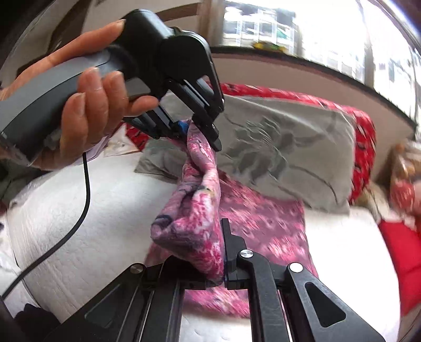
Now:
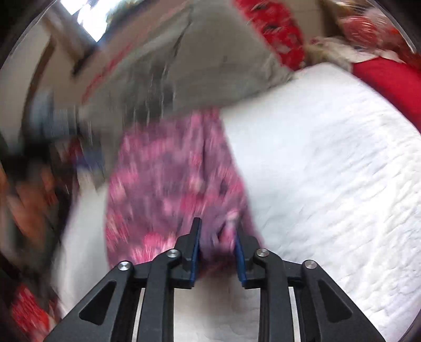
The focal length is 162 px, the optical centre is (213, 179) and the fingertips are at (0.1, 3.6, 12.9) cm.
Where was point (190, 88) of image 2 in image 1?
[296, 177]
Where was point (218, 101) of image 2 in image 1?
[305, 200]
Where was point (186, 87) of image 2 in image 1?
[295, 175]
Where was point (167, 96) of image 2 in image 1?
[277, 168]
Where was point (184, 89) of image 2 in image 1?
[292, 175]
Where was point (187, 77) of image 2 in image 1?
[301, 168]
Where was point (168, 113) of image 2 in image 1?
[268, 181]
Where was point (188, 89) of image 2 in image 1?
[295, 177]
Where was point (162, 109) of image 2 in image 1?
[266, 174]
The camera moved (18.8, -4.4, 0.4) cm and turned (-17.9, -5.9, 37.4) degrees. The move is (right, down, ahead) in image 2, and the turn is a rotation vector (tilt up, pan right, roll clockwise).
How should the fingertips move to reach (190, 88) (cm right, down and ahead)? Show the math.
In image 1: (296, 177)
Lens distortion: too large to triangulate
Depth by eye ≈ 27.0 cm
Right of the camera ≈ -4.4 cm
Down from the camera ≈ -17.3 cm
Offset = (right, down, depth) - fingertips = (-4.4, -17.3, 27.0) - (0.1, 3.6, 12.9) = (-4.5, -20.9, 14.1) cm
Between the fingers? no
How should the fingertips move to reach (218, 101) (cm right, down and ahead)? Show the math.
In image 1: (305, 200)
Lens distortion: too large to triangulate
Depth by eye ≈ 28.1 cm
Right of the camera ≈ 0.9 cm
Down from the camera ≈ -14.8 cm
Offset = (right, down, depth) - fingertips = (0.9, -14.8, 28.1) - (0.1, 3.6, 12.9) = (0.8, -18.4, 15.2) cm
Between the fingers? no
